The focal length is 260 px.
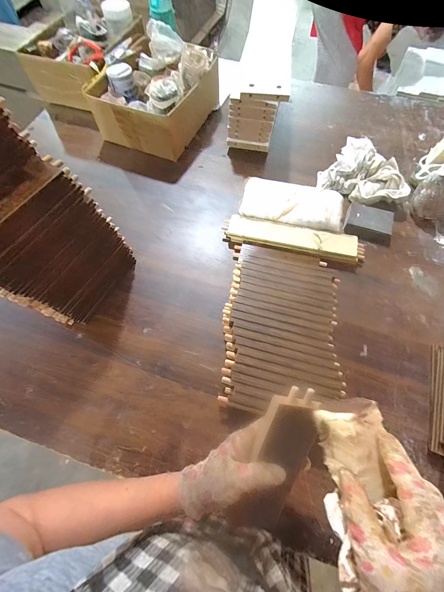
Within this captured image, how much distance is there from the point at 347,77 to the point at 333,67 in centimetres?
11.5

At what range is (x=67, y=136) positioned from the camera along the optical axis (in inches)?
28.00

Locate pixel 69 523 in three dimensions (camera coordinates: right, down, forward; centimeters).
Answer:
(-16.6, 24.7, 27.8)

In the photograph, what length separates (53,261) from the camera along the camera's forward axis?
0.402 meters

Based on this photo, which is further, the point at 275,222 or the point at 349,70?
the point at 349,70

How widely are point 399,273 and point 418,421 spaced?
11.61 inches

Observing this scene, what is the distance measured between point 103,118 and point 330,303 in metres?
0.696

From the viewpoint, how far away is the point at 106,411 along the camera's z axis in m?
0.460

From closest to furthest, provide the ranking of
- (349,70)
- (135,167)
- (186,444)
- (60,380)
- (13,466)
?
(186,444), (60,380), (135,167), (13,466), (349,70)

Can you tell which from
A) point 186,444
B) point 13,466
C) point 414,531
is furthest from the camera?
point 13,466

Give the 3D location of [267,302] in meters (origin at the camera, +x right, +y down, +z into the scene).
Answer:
(0.084, 0.013, 0.476)

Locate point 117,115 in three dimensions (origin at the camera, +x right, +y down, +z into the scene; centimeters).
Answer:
(-25.6, -44.3, 62.9)

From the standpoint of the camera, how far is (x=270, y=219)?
58.3cm

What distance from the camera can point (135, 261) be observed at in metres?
0.573

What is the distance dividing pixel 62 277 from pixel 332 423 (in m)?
0.443

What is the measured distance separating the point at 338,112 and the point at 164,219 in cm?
62.2

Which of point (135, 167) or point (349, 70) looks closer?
point (135, 167)

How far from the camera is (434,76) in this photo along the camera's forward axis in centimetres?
140.3

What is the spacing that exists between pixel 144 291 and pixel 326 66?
1743 millimetres

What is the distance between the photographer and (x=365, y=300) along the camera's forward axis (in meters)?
0.537

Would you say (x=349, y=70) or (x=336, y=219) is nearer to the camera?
(x=336, y=219)

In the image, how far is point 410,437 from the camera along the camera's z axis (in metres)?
0.440

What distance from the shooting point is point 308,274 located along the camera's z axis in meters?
0.504
